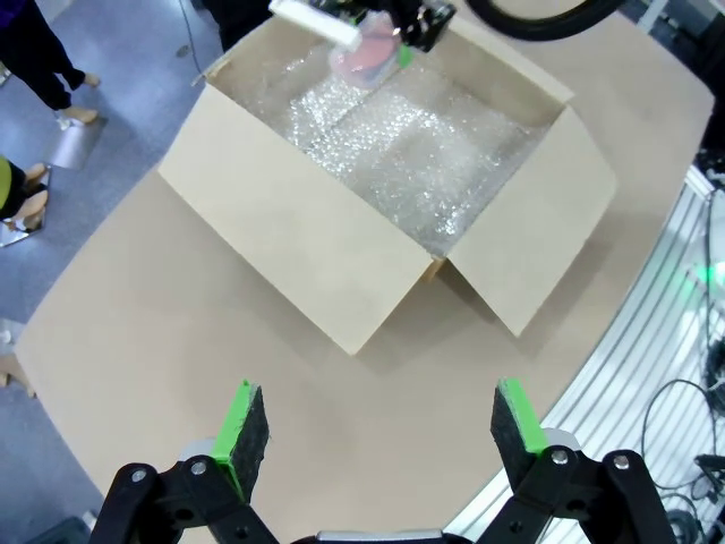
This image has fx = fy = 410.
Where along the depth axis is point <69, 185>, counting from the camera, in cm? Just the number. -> 165.4
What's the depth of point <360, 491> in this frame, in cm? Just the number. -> 41.7
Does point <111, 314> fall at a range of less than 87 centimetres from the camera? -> yes
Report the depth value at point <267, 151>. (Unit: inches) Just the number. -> 16.2
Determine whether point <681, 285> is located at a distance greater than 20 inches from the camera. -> yes
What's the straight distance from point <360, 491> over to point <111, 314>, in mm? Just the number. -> 385
